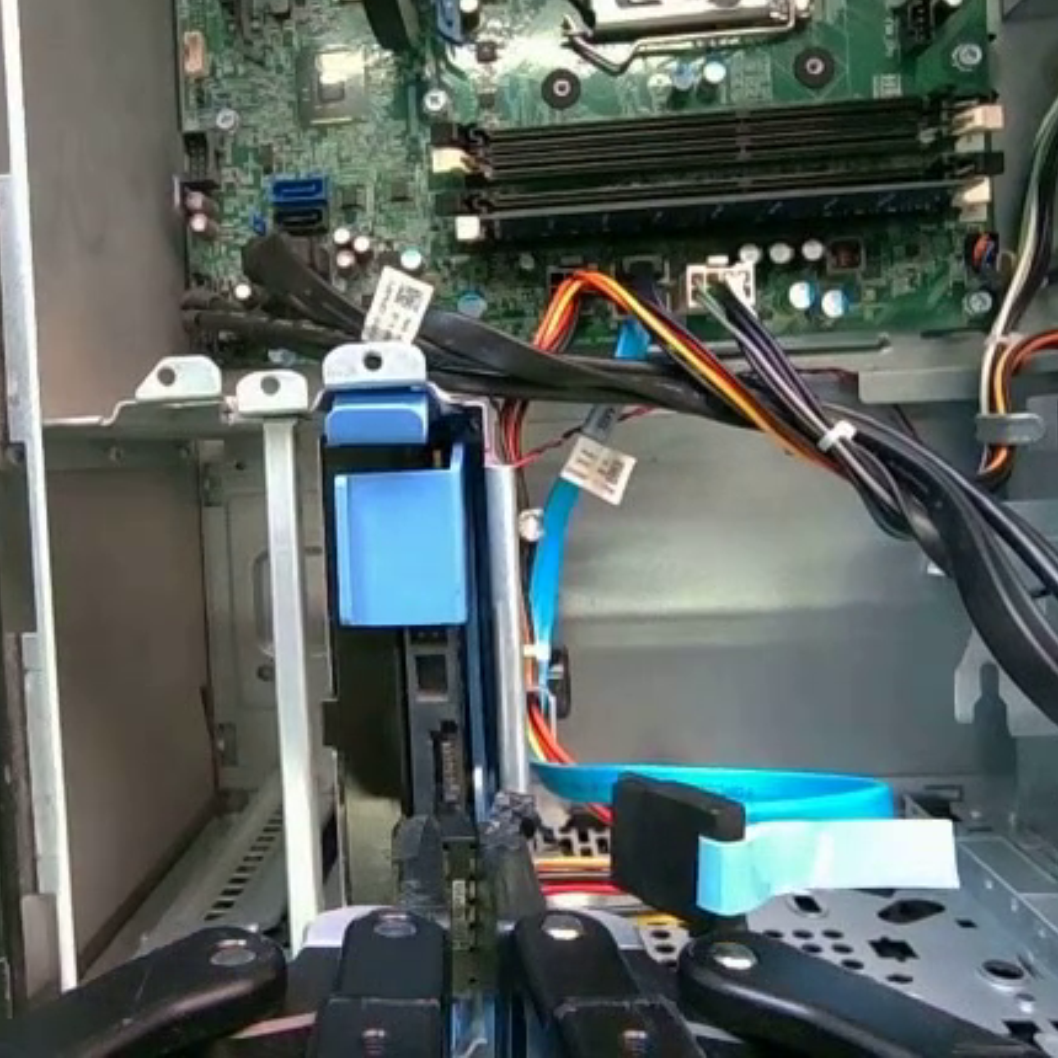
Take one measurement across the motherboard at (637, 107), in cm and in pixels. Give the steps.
True size ≈ 24.0 cm
Edge pixels: (180, 107), (995, 107)
Apparent size = 995 − 180 = 815 px
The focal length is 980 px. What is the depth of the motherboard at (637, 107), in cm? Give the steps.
Depth = focal length × true size ÷ apparent size = 980 × 24.0 ÷ 815 = 28.9 cm
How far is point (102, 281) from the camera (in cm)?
24.0
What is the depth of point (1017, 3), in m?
0.285
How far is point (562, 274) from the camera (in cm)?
28.4
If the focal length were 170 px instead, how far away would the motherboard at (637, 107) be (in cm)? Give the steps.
Depth = focal length × true size ÷ apparent size = 170 × 24.0 ÷ 815 = 5.0 cm
